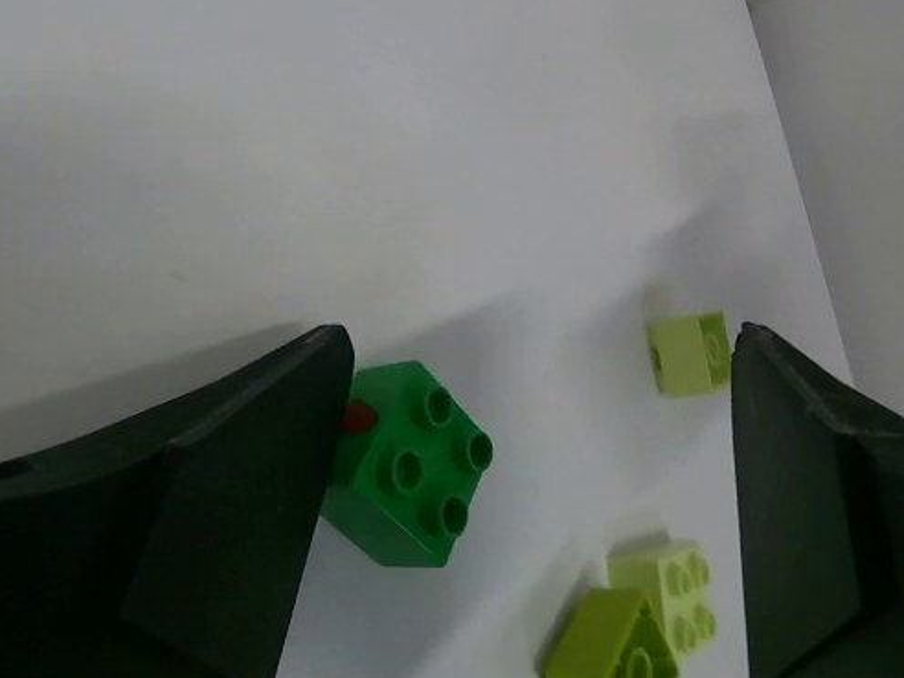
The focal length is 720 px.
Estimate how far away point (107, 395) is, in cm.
11.6
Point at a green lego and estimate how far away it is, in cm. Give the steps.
Position in the image: (414, 456)
Opposite edges: (386, 565), (432, 378)
Apparent span = √((432 - 386)² + (565 - 378)²) = 193 px
Actual span ≈ 4.1 cm
Distance from the camera = focal length · actual span / apparent span = 720 · 4.1 / 193 = 15.3 cm
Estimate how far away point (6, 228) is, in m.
0.11
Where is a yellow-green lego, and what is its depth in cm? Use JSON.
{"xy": [612, 655], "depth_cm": 18.5}
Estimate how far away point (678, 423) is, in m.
0.29
